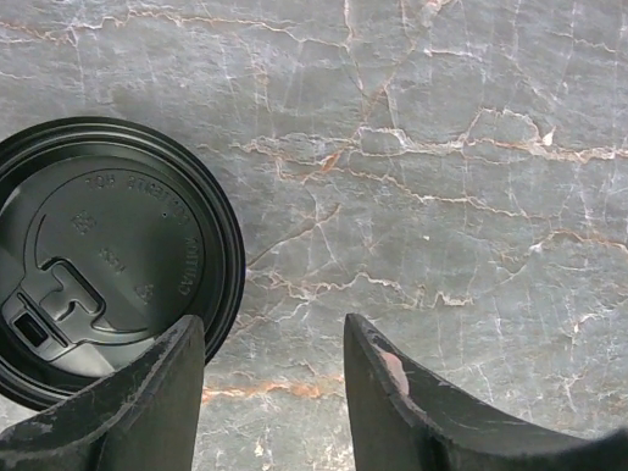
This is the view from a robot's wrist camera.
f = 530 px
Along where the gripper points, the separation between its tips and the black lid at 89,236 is 0.04 m.
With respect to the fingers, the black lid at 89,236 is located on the left.
